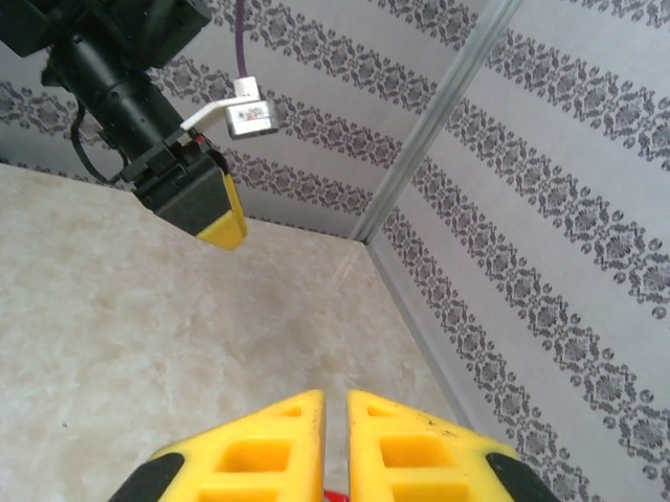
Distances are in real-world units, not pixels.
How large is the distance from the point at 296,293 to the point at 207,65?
0.413 metres

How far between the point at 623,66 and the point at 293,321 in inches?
23.68

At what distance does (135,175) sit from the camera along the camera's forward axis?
30.2 centimetres

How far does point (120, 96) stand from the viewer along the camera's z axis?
31.2 centimetres

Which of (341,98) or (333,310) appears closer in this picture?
(333,310)

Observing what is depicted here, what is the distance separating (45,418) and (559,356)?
62.0 centimetres

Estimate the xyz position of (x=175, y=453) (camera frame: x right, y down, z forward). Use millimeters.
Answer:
(-25, 31, 65)

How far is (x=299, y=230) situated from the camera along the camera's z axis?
0.882 m

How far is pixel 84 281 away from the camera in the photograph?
1.744ft

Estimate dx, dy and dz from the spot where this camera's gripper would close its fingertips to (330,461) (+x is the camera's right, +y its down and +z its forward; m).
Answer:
(-0.007, 0.213, 0.399)

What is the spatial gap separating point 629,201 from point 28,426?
725 mm

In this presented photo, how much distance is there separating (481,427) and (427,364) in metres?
0.129

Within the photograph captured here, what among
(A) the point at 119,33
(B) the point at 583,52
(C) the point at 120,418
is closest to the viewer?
(A) the point at 119,33

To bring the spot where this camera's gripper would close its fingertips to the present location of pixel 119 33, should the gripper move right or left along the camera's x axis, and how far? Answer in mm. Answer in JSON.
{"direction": "left", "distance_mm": 157}

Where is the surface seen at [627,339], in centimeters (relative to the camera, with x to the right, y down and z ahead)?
(36.3, 10.4, 50.6)

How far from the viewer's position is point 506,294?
666mm

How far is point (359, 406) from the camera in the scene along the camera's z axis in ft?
0.264

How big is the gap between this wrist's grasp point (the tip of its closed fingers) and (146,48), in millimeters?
312

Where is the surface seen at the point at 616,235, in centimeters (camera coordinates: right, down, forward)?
(37.2, -2.6, 53.9)

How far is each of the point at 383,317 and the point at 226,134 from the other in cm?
45.3

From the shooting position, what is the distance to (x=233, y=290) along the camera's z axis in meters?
0.650

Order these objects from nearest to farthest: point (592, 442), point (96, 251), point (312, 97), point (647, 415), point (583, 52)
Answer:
point (647, 415) → point (592, 442) → point (96, 251) → point (583, 52) → point (312, 97)

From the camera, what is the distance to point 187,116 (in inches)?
28.78

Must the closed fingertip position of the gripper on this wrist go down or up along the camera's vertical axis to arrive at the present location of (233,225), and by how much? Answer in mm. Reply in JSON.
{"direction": "up", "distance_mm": 59}

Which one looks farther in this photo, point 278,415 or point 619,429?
point 619,429

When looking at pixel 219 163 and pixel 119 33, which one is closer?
pixel 119 33

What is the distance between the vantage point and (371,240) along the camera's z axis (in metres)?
1.008
